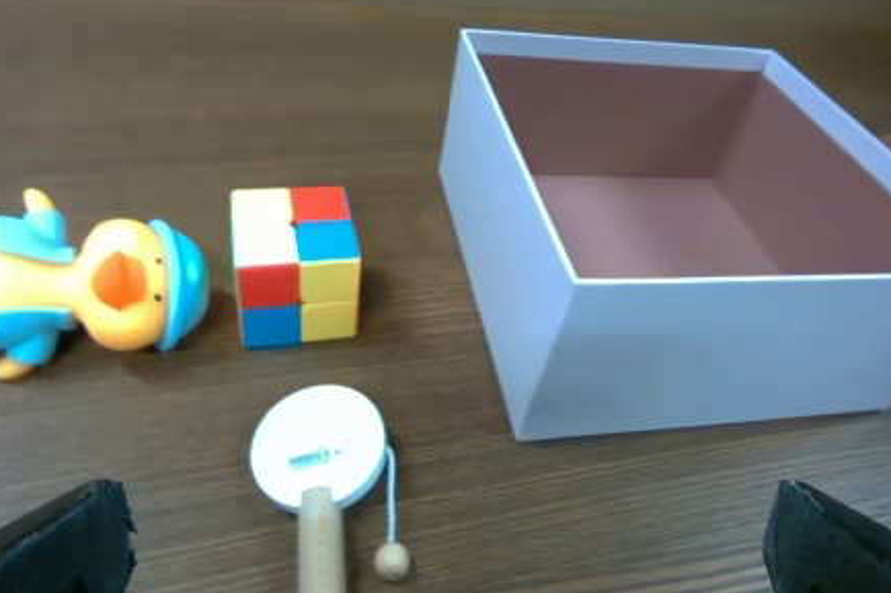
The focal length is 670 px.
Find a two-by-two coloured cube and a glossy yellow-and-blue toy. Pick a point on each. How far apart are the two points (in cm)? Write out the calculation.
Two-by-two coloured cube: pixel (296, 255), depth: about 26.6 cm
Glossy yellow-and-blue toy: pixel (9, 284), depth: about 24.5 cm
Difference in the image plane: about 10.3 cm
Depth difference = 26.6 - 24.5 = 2.1 cm
Distance = sqrt(difference in the image plane^2 + depth difference^2) = sqrt(10.3^2 + 2.1^2) = 10.5 cm
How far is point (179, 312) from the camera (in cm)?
26.2
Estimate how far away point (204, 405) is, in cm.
26.8
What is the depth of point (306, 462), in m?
0.240
